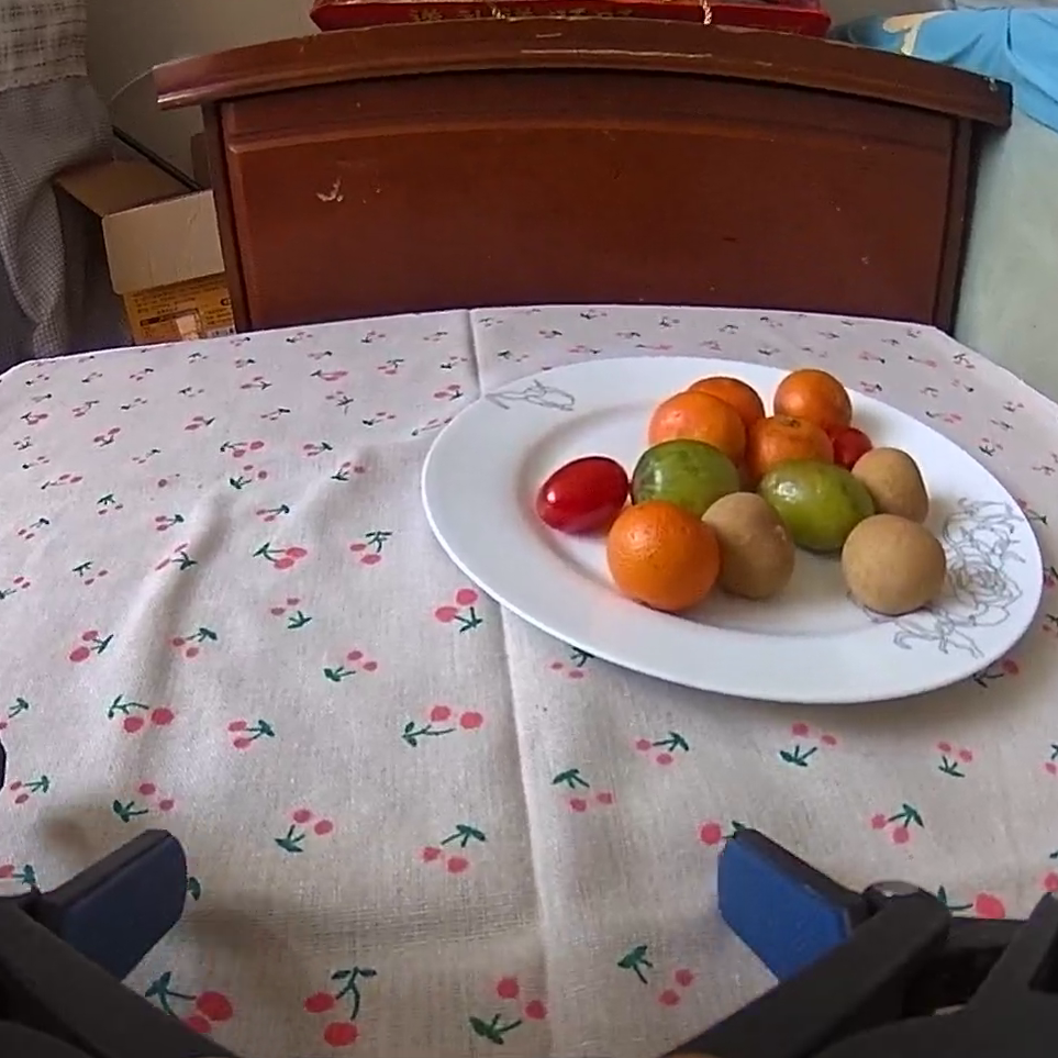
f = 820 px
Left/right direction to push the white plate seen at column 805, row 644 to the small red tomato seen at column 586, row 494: left.
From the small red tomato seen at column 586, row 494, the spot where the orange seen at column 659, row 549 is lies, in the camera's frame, 0.012 metres right, 0.020 metres down and 0.037 metres back.
